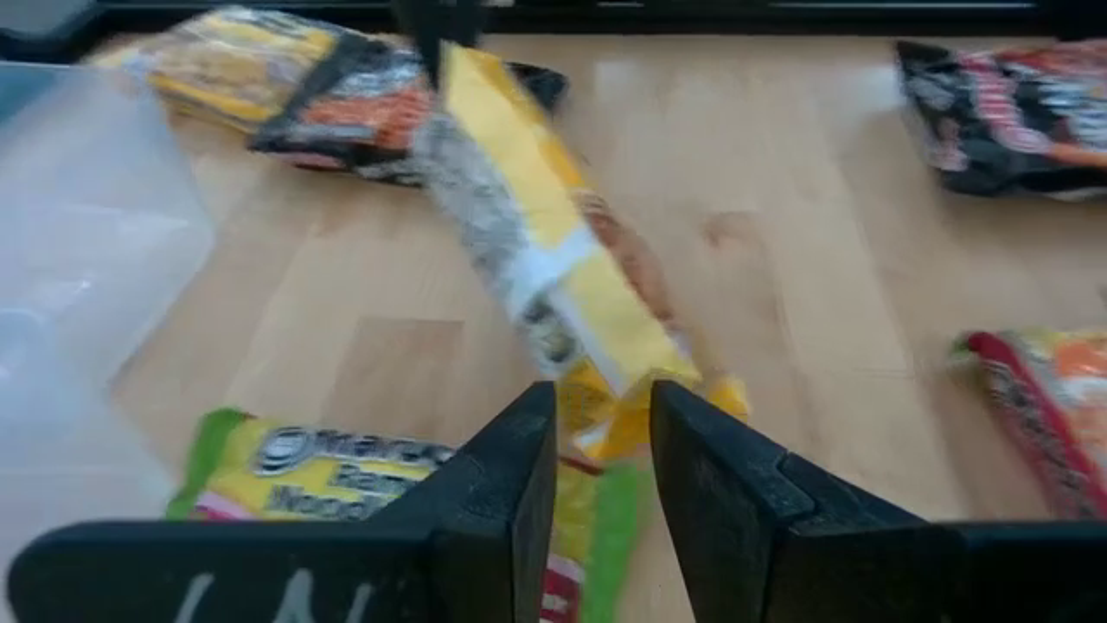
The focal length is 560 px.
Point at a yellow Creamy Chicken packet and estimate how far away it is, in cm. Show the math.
Location: (566, 265)
Edge pixels: (498, 297), (617, 216)
Span in pixels = sqrt((617 - 498)^2 + (297 - 216)^2) = 144 px
True span ≈ 3.3 cm
Distance = focal length * true span / span in pixels = 560 * 3.3 / 144 = 12.8 cm
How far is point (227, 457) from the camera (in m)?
0.178
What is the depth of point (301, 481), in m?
0.165
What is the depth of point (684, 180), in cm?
30.0
